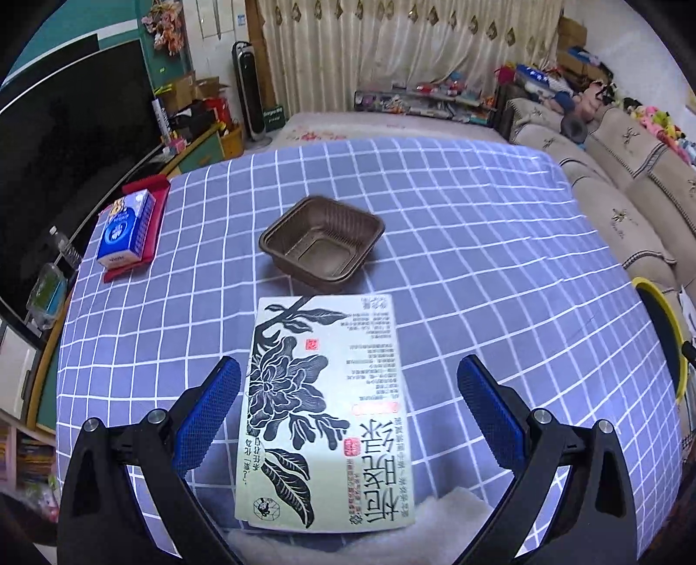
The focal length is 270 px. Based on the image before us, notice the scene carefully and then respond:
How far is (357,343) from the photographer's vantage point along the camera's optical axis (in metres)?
0.119

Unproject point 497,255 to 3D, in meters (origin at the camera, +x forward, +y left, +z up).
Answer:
(0.192, -0.124, 0.026)

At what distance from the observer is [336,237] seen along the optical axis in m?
0.201

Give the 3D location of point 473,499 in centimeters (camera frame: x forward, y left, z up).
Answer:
(9.5, -6.7, -11.1)

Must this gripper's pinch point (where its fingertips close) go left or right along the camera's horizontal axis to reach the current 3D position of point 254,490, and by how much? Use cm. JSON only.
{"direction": "left", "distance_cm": 3.7}

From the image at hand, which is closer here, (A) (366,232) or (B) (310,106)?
(A) (366,232)

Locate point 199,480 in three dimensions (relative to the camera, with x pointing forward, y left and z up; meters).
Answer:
(0.102, 0.081, -0.106)

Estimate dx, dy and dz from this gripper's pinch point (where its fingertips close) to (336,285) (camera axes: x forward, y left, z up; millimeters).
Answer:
(34, 5, 36)

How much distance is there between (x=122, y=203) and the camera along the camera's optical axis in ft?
0.630

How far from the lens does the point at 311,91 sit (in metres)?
2.011

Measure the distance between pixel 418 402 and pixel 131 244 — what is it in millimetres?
254

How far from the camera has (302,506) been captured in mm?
79

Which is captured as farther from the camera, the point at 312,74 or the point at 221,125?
the point at 312,74

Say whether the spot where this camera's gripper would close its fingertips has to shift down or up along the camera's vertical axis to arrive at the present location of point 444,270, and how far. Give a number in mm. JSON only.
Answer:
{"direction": "up", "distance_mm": 47}

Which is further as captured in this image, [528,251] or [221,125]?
[221,125]

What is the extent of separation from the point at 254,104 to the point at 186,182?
80.78 inches

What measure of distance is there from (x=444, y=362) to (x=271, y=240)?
134 mm

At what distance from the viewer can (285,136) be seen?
164.7 cm

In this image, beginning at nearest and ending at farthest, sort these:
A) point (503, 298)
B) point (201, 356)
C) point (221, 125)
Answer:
point (201, 356)
point (503, 298)
point (221, 125)

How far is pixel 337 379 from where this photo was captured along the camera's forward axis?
11.0cm

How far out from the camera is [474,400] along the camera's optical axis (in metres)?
0.088

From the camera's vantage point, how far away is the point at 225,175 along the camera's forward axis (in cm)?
24.4

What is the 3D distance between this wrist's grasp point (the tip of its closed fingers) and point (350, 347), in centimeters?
1.5

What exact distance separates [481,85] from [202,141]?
2.465m

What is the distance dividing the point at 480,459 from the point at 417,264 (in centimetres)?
13.6

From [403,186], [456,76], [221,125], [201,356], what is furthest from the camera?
[456,76]

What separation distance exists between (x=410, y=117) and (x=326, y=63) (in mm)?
959
